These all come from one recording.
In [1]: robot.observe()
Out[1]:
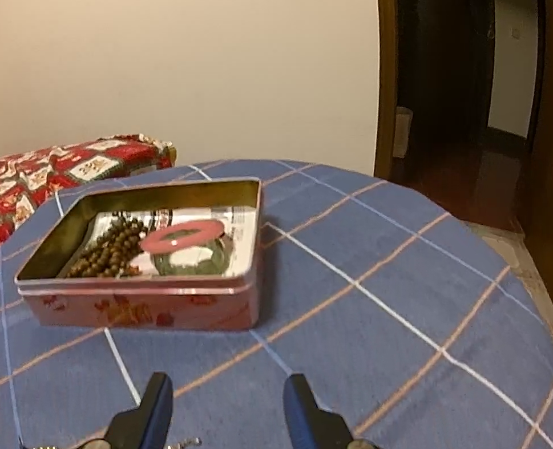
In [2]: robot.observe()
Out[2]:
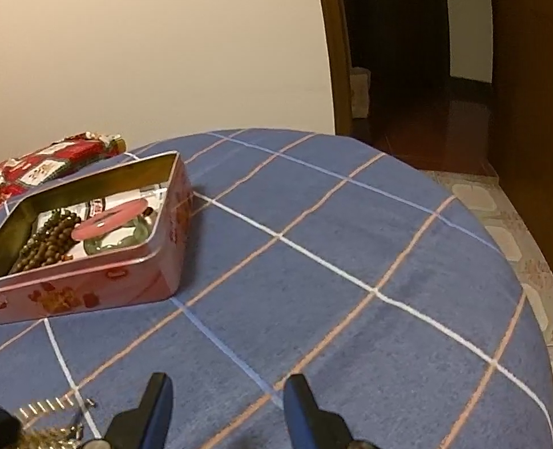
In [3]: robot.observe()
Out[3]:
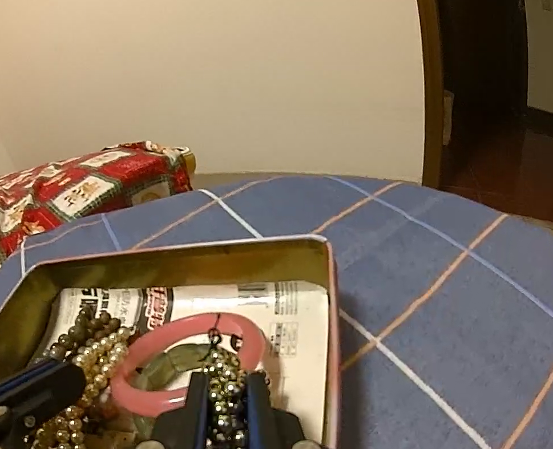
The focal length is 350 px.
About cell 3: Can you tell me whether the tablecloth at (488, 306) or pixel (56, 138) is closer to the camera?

The tablecloth at (488, 306) is closest.

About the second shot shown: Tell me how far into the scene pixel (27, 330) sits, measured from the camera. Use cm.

22.1 centimeters from the camera.

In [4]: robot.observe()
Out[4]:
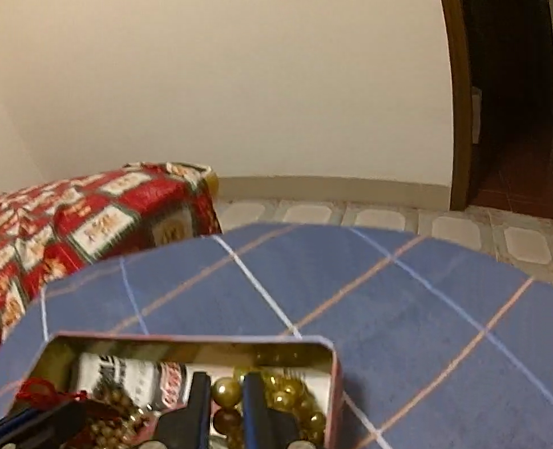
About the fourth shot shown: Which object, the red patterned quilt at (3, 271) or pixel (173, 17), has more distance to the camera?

pixel (173, 17)

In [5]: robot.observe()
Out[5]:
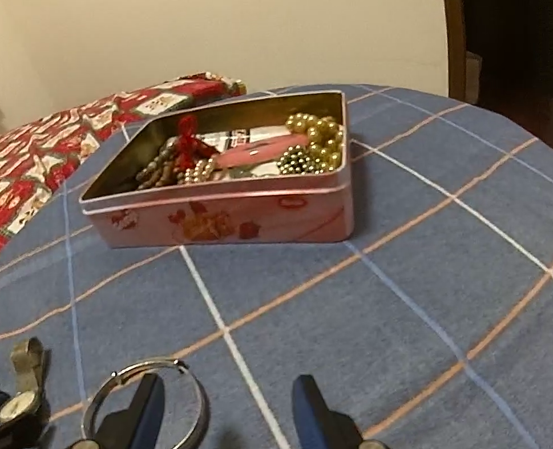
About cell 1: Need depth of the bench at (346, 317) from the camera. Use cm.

24.5 centimeters, roughly.

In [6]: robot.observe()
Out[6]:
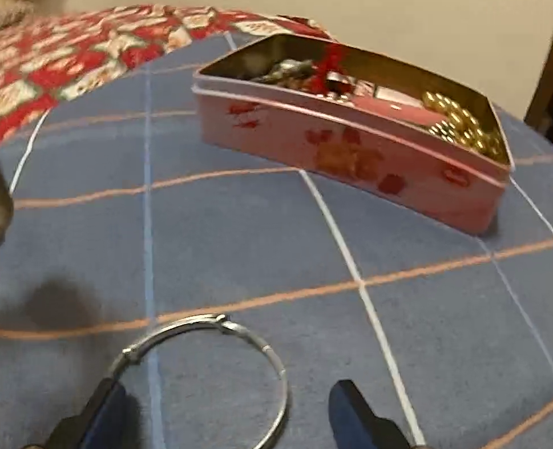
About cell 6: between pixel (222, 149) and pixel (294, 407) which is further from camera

Pixel (222, 149) sits farther back.

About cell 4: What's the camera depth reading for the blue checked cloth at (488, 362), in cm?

16.6 centimeters from the camera.

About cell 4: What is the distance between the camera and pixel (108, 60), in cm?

I'd estimate 132.9 centimeters.

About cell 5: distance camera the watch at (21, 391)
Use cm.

Looks like 15.8 centimeters.

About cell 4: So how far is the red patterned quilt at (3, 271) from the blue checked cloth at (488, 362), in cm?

They're about 54.5 centimeters apart.

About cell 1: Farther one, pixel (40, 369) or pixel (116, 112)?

Pixel (116, 112), I'd say.

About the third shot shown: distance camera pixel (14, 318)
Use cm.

Approximately 17.3 centimeters.

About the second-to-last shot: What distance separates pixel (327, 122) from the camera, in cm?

The camera is 28.3 centimeters from pixel (327, 122).

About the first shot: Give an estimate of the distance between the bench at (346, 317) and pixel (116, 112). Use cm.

It's about 167.4 centimeters.

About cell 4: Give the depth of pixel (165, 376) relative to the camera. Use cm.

About 20.2 centimeters from the camera.

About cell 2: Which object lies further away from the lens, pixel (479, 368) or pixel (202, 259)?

Pixel (202, 259).

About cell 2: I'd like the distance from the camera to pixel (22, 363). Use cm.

Close to 19.4 centimeters.

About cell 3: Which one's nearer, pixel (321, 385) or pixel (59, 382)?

Pixel (59, 382) is closer to the camera.

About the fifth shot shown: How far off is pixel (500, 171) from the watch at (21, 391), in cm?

38.7 centimeters

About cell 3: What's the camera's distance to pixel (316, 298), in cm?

I'd estimate 19.2 centimeters.

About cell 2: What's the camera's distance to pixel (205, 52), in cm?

Somewhere near 128.8 centimeters.

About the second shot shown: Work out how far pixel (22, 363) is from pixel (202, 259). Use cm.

approx 16.4 centimeters

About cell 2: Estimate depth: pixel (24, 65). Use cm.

I'd estimate 127.6 centimeters.

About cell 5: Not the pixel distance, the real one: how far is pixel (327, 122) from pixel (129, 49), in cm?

That's roughly 172.4 centimeters.

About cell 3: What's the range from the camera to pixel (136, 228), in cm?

28.4 centimeters.

